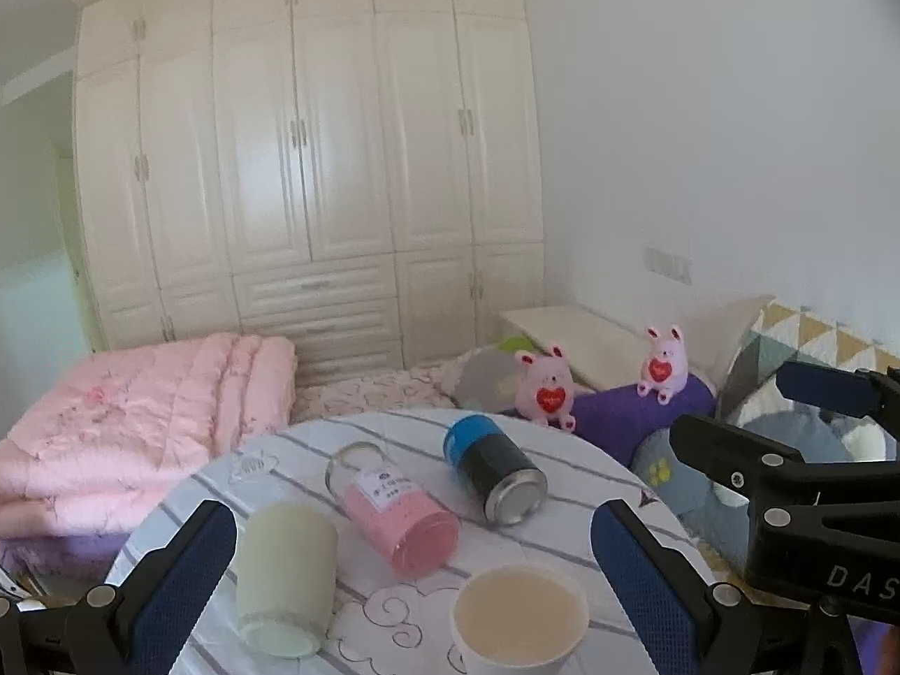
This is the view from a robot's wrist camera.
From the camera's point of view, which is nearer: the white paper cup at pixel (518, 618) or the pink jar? The white paper cup
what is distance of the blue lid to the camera 16.8 inches
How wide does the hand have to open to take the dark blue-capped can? 2.3 inches
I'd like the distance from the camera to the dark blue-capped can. 14.9 inches
